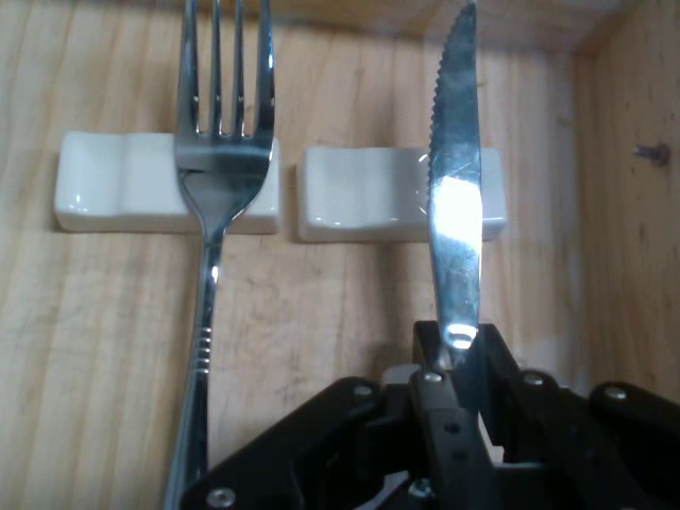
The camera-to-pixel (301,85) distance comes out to 26 cm.
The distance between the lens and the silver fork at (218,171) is 22 cm.
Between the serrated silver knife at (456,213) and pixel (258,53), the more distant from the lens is pixel (258,53).
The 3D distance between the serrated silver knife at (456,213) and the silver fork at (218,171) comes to 9 cm.
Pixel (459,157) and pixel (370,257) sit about 7 cm from each other.
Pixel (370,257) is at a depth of 24 cm.
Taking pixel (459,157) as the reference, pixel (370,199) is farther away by 5 cm.
